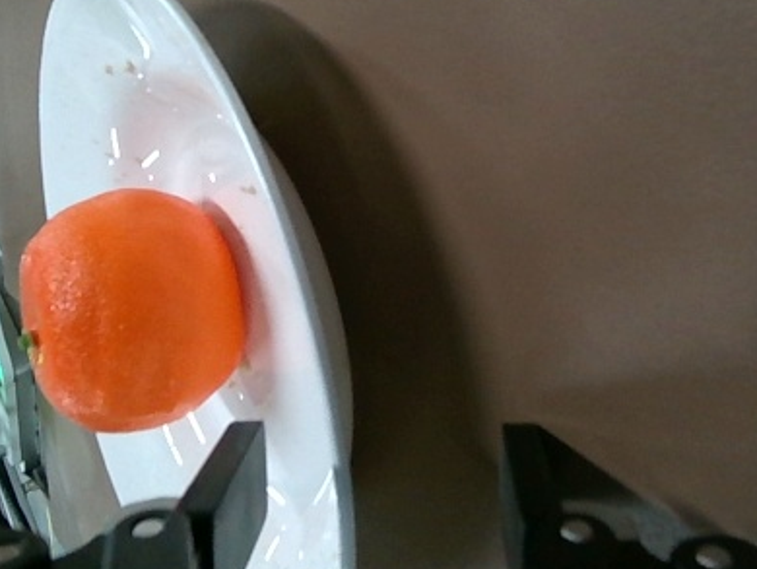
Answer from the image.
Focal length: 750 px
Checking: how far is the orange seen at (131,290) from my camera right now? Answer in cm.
roughly 20.8 cm
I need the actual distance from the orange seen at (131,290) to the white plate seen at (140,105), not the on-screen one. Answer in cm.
roughly 7.1 cm
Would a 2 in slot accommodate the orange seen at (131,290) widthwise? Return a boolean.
false
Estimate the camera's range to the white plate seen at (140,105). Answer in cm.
roughly 24.9 cm
